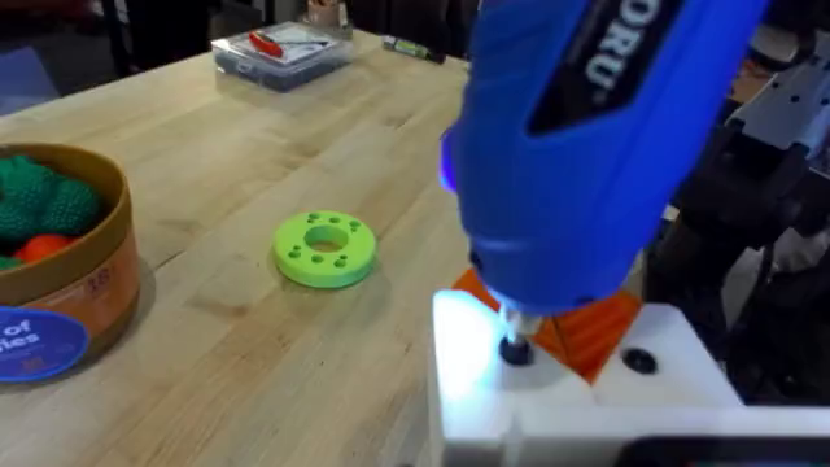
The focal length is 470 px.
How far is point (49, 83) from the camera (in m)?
1.384
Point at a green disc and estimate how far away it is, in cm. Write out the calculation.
Position in the image: (324, 240)
Endpoints: (274, 249), (375, 249)
Size in the image = 375 - 274 = 101 px
Actual size ≈ 8.5 cm
Depth = focal length * actual size / size in the image = 470 * 8.5 / 101 = 39.6 cm
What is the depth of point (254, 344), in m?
0.337
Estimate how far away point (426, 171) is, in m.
0.571
